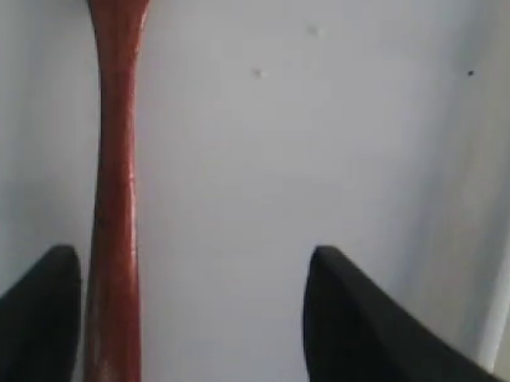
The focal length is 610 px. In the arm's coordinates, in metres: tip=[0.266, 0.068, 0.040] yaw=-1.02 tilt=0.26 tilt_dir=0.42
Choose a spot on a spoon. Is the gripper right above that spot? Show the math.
Spoon: at (117, 173)
Spot straight below the gripper: (189, 230)
Error right in the picture ~ -0.019 m
Error up in the picture ~ 0.019 m
Picture right, in the arm's axes = (cos(yaw), sin(yaw)) = (cos(-1.02), sin(-1.02)) = (0.523, -0.852)
Picture up, in the arm's axes = (-sin(yaw), cos(yaw)) = (0.852, 0.523)
Move = error right * picture right + error up * picture up = -0.019 * (0.523, -0.852) + 0.019 * (0.852, 0.523) = (0.006, 0.026) m
Goal = tip + move = (0.266, 0.068) + (0.006, 0.026) = (0.272, 0.094) m
Length of the move = sqrt(0.006**2 + 0.026**2) = 0.027 m
Lined up (within 0.02 m)? 0.027 >= 0.02, so no
